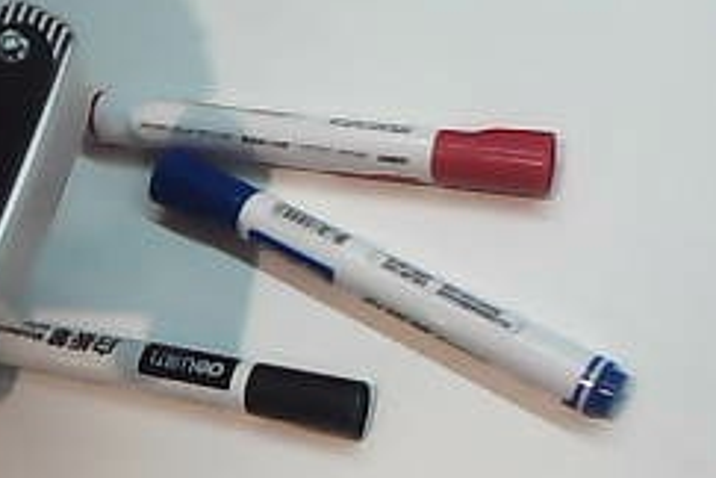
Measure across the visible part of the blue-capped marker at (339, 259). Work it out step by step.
Actual size ~ 14.4 cm
Edge pixels: (155, 168), (623, 399)
Size in pixels = sqrt((623 - 155)**2 + (399 - 168)**2) = 522 px
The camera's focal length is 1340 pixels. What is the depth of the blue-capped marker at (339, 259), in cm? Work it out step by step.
Distance = focal length * actual size / size in pixels = 1340 * 14.4 / 522 = 37.0 cm
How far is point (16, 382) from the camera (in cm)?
39.7
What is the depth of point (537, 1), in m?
0.376
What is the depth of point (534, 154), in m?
0.349
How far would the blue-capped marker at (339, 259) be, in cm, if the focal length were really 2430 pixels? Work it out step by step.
Distance = focal length * actual size / size in pixels = 2430 * 14.4 / 522 = 67.0 cm
